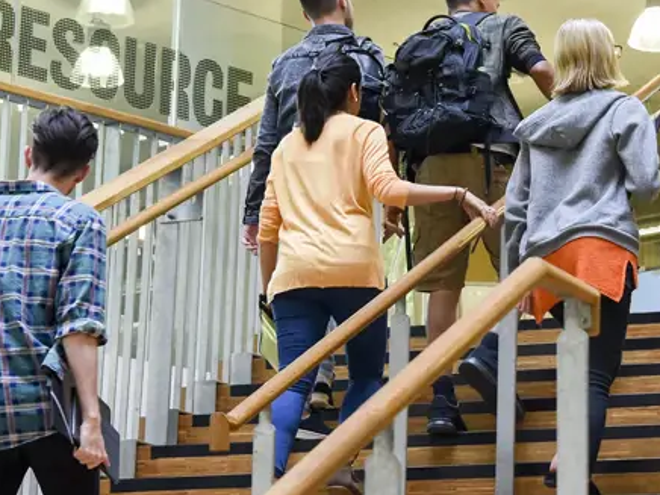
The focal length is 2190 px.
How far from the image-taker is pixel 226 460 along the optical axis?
7.21 meters

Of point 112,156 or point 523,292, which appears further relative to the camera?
point 112,156

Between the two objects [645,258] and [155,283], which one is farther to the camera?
[645,258]

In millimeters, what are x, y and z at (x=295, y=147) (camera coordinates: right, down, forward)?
(-100, -295, 6466)

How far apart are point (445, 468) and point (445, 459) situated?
0.83 feet

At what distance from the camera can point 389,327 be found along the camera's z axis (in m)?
6.64

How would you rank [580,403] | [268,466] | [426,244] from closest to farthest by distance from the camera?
[580,403]
[268,466]
[426,244]

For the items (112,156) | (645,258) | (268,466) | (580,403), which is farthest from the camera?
(645,258)

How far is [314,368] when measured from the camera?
19.6 ft

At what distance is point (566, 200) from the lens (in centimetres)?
590

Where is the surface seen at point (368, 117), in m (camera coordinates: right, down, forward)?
(0.12, -0.41, 6.96)

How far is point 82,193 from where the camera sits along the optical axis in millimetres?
9063

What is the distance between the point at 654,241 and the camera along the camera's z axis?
12.0 meters

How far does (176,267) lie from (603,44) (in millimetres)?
2330

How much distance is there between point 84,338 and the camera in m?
4.68

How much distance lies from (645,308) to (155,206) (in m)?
4.40

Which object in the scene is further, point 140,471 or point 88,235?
point 140,471

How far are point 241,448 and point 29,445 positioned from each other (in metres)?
2.65

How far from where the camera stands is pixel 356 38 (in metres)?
7.03

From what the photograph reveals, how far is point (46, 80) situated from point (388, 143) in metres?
3.46

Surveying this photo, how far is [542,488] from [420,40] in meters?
1.43

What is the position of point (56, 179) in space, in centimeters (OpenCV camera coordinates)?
(-61, -15, 490)

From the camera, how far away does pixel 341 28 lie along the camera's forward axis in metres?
7.01
